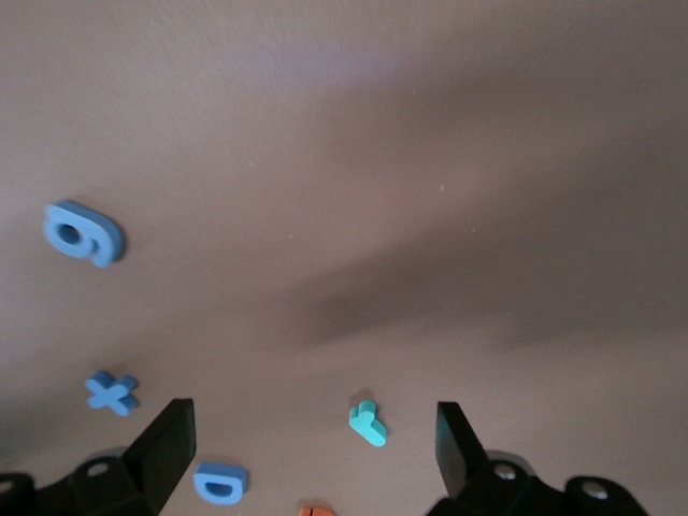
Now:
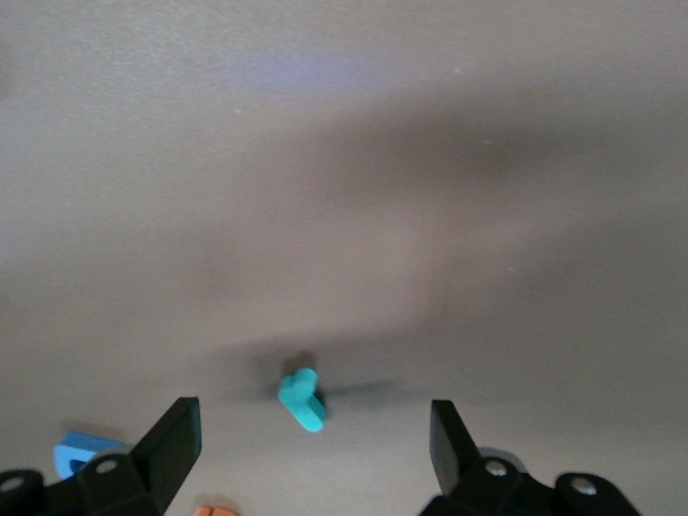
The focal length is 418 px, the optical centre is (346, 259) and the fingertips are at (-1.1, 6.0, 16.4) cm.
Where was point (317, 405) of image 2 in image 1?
[379, 427]
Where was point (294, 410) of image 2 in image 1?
[362, 432]
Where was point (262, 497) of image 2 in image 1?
[348, 496]
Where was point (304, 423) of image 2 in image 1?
[372, 440]
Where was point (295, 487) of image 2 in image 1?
[372, 487]
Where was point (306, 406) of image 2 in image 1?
[371, 429]
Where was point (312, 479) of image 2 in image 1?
[384, 480]
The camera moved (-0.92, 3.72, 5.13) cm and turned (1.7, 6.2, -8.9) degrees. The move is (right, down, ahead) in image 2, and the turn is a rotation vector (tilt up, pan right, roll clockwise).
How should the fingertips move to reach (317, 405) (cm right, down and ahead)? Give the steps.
Same point in image 1: (379, 427)
Lens distortion: small
Corrected for the turn = (379, 427) rotated by (-1.7, -6.2, 8.9) degrees = (306, 441)
Disparity in y = 441 - 405 = 36 px
Pixels from centre = 441 - 259 = 182 px
Depth = (focal length · move down - pixels from centre · move ahead) / disparity = (418 · 3.72 - 182 · 5.13) / 36 = (1554.96 - 933.66) / 36 = 621.3 / 36 = 17.3 cm
Right of the camera = (x - centre x) · depth / focal length = (317 - 346) · 17.3 / 418 = -1.2 cm
Down from the camera = (y - centre y) · depth / focal length = (405 - 259) · 17.3 / 418 = 6.0 cm
From the fingertips = (right, down, depth) - fingertips = (-1.2, 6.0, 17.3) - (-1.1, 6.0, 16.4) = (-0.1, 0.0, 0.9) cm
Between the fingers? maybe
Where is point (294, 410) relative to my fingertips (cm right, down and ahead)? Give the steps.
Same point in image 1: (362, 432)
Lens distortion: small
Corrected for the turn = (362, 432) rotated by (-1.7, -6.2, 8.9) degrees = (288, 444)
Disparity in y = 444 - 410 = 34 px
Pixels from centre = 444 - 259 = 185 px
Depth = (focal length · move down - pixels from centre · move ahead) / disparity = (418 · 3.72 - 185 · 5.13) / 34 = (1554.96 - 949.05) / 34 = 605.91 / 34 = 17.8 cm
Right of the camera = (x - centre x) · depth / focal length = (294 - 346) · 17.8 / 418 = -2.2 cm
Down from the camera = (y - centre y) · depth / focal length = (410 - 259) · 17.8 / 418 = 6.4 cm
From the fingertips = (right, down, depth) - fingertips = (-2.2, 6.4, 17.8) - (-1.1, 6.0, 16.4) = (-1.1, 0.4, 1.4) cm
Between the fingers? maybe
